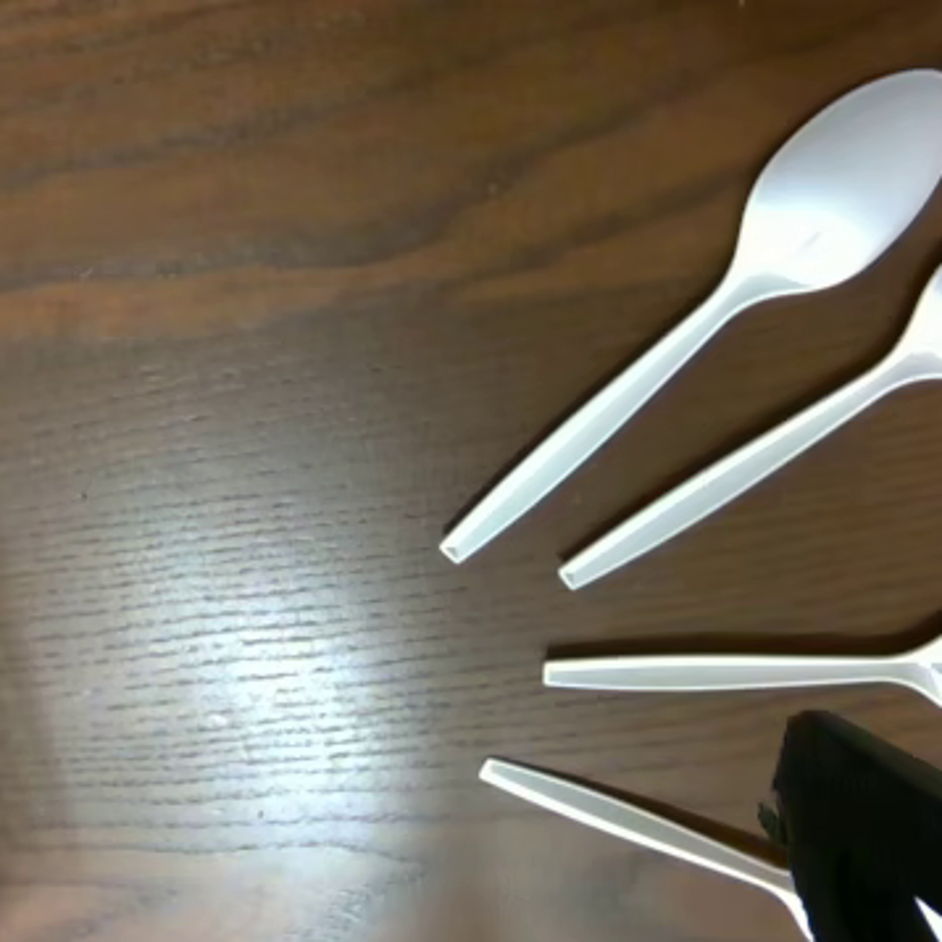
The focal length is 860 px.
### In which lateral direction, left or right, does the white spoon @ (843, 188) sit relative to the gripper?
right

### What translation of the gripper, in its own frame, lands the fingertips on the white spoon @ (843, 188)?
11.6 cm to the right, then 4.8 cm up, then 14.3 cm forward

